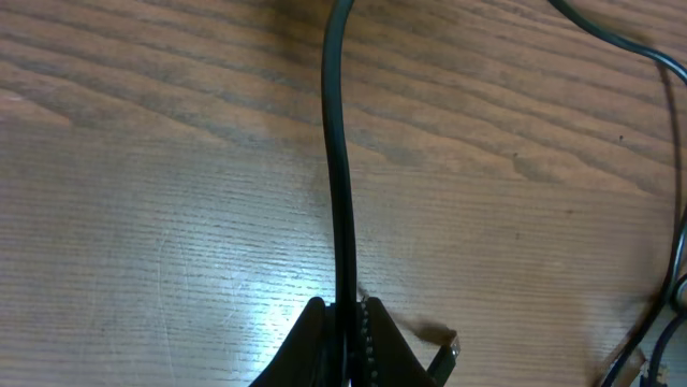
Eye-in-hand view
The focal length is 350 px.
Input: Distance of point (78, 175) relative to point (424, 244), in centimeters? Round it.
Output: It's about 19 cm.
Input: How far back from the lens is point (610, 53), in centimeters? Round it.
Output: 21 cm from the camera.
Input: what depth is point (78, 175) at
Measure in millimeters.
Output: Somewhere near 175 mm.
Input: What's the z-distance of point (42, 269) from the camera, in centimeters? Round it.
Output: I'd say 18 cm.
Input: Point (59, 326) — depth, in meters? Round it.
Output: The camera is 0.19 m from point (59, 326).
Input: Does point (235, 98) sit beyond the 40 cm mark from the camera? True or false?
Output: False.
